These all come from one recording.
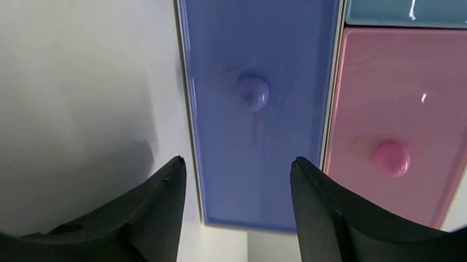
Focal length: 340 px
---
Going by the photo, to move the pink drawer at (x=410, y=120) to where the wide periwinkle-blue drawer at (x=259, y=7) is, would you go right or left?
left
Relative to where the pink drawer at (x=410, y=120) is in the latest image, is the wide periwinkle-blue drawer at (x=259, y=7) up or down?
up
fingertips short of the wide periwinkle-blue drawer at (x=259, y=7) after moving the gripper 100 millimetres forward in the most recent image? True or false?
False
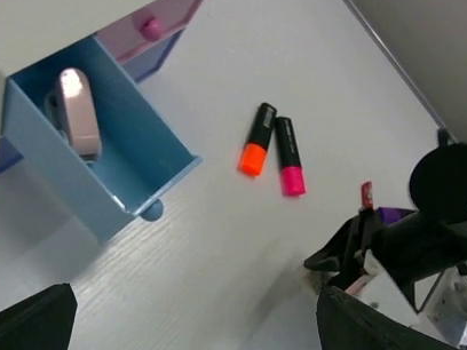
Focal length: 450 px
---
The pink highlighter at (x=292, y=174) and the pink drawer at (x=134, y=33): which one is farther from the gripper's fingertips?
pink highlighter
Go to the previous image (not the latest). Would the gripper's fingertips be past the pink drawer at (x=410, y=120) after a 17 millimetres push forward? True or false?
False
